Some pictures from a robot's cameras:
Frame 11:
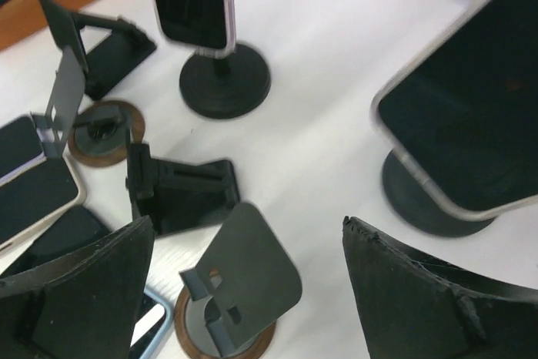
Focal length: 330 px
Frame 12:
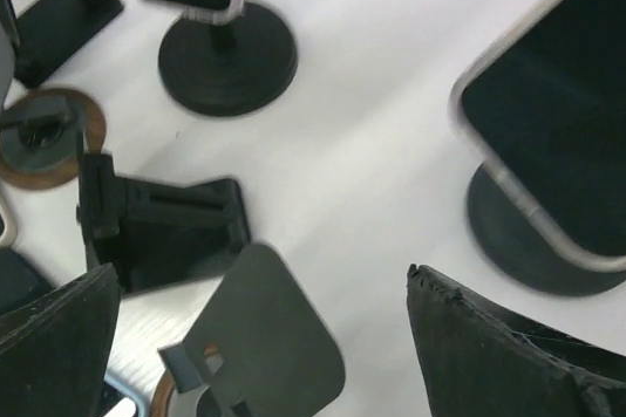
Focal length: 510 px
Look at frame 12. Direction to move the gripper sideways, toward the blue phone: left.
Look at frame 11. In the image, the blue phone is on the left.
